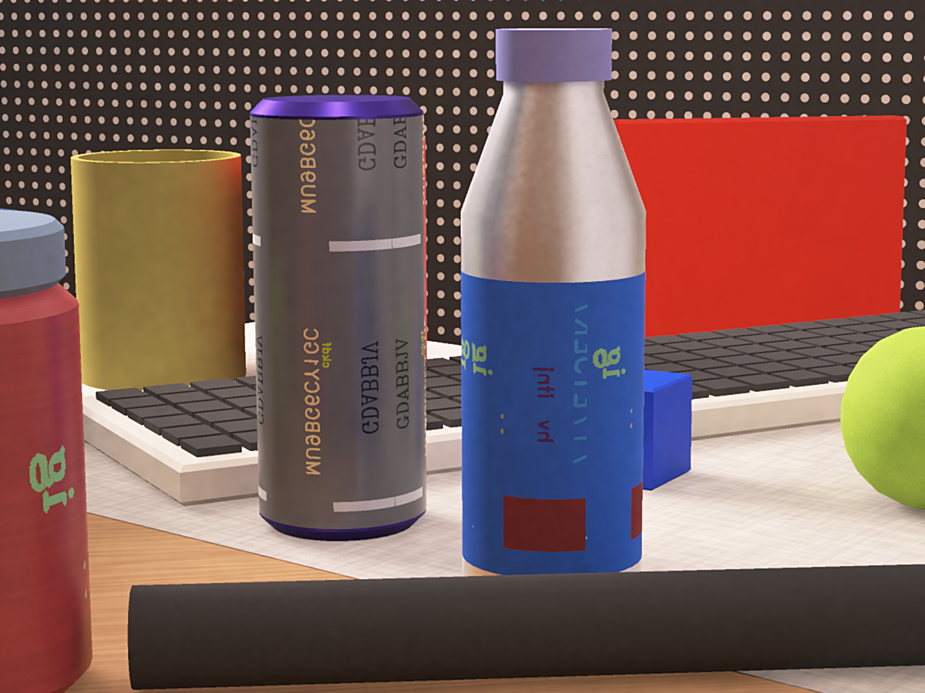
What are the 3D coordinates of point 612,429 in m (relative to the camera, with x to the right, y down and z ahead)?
(0.039, 0.021, 0.504)

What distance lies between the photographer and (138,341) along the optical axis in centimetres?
82.4

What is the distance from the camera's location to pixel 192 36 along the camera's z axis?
15.439ft

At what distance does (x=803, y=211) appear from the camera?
9.251 ft

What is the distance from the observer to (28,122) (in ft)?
16.254

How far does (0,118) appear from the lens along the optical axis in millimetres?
4989

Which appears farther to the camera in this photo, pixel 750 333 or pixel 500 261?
pixel 750 333

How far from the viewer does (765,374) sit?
30.40 inches

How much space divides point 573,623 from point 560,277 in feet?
0.290

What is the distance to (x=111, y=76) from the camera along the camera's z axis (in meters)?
4.824

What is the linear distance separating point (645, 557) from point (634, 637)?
11.7 cm

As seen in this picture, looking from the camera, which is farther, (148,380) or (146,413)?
(148,380)

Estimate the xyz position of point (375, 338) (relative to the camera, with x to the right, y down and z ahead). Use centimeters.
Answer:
(-2.6, -0.2, 58.6)

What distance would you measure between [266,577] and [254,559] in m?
0.019

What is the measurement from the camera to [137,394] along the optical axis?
29.05 inches

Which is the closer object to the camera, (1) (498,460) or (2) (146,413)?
(1) (498,460)

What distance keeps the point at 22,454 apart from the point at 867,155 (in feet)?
8.194

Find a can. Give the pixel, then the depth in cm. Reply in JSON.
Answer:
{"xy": [339, 314], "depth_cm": 58.2}
